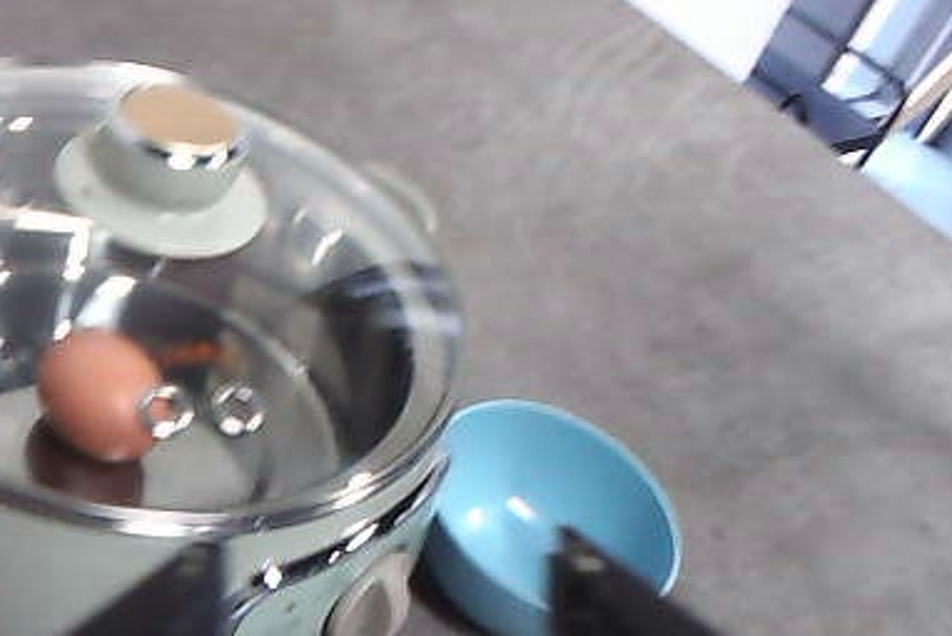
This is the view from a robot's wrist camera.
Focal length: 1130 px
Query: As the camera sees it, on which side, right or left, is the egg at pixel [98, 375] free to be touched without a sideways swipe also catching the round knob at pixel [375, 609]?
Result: left
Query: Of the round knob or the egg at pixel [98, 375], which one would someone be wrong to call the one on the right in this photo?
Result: the egg
